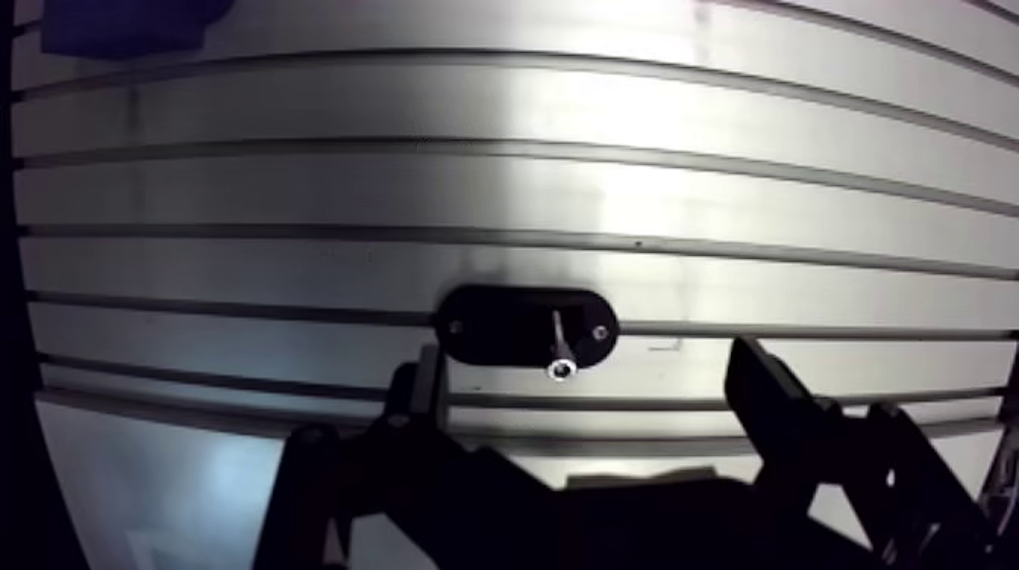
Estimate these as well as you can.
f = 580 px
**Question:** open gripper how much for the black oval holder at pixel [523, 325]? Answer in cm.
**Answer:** approximately 4.6 cm

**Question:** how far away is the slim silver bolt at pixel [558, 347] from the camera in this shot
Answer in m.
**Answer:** approximately 0.293 m

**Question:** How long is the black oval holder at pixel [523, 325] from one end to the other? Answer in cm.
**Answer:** approximately 10.5 cm

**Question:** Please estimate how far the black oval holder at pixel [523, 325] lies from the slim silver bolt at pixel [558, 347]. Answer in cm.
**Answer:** approximately 3.3 cm

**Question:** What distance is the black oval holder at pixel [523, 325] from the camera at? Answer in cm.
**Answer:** approximately 31.9 cm

